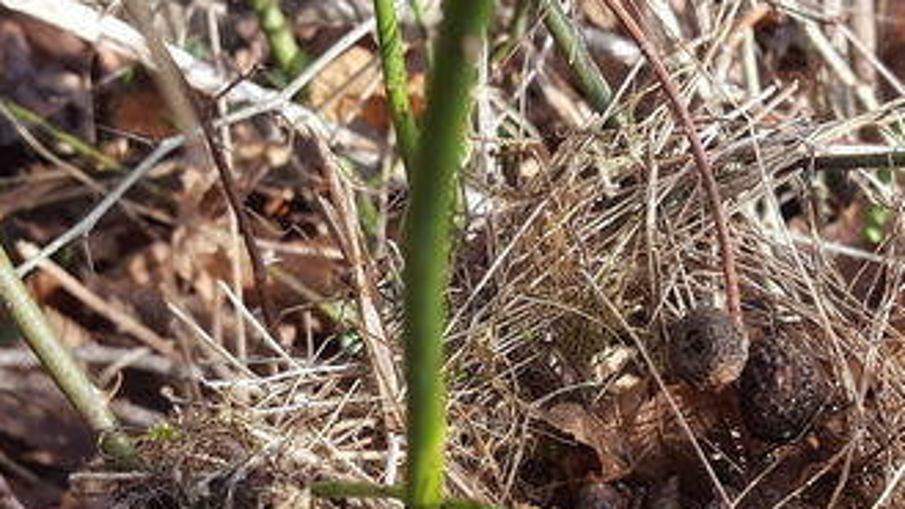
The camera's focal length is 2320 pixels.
(1) Q: distance between pixel <9, 78> and the brown seed pod at <779, 389> in cm?
Solution: 22
(2) camera to pixel <818, 441> distance pls
Measure in cm.
Solution: 34
(3) Which is the far one, pixel <375, 350> or pixel <422, 224>?
Solution: pixel <375, 350>
(4) how far away is the brown seed pod at <779, 389> from the camera in this shot
Measure in cm.
Solution: 33
(5) How far is pixel <422, 224> to pixel <818, 441> in cm?
Solution: 13
(6) Need depth of the tangled dry grass clump from the camera. Measure in cm.
Solution: 34
(7) I want to know how far pixel <9, 78> is from the camera. Measure in cm.
Solution: 48
